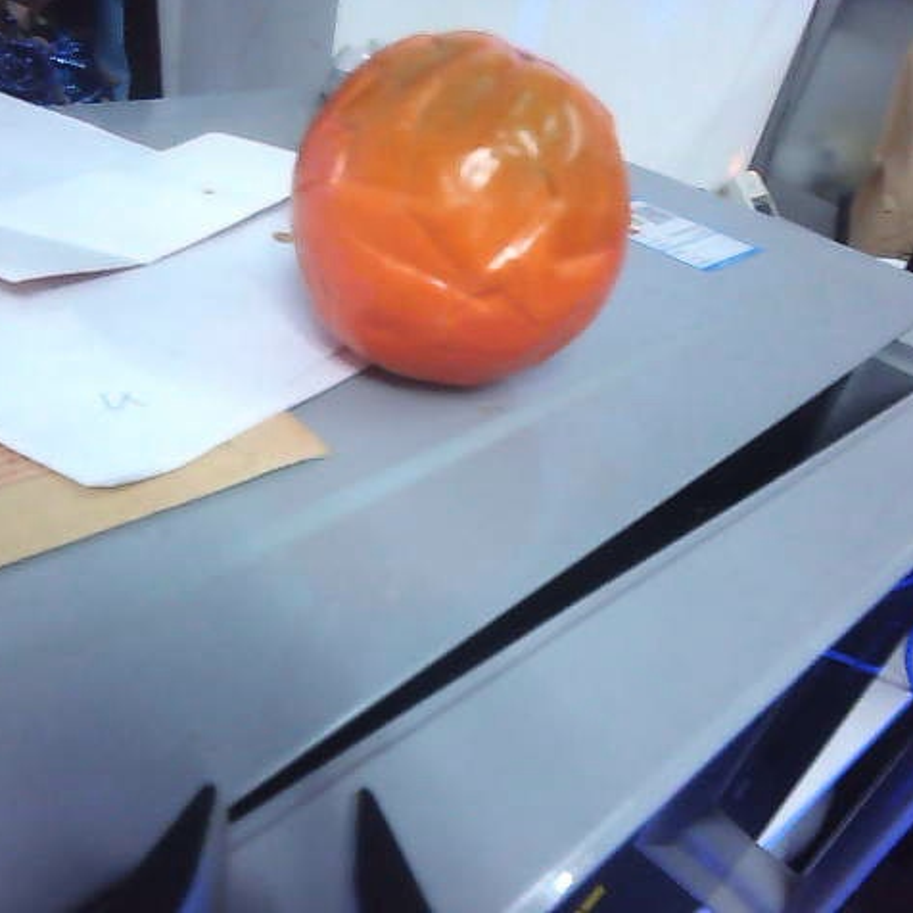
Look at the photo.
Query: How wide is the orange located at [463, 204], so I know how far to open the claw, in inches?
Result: 2.8 in
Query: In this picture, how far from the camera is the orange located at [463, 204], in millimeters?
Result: 165 mm
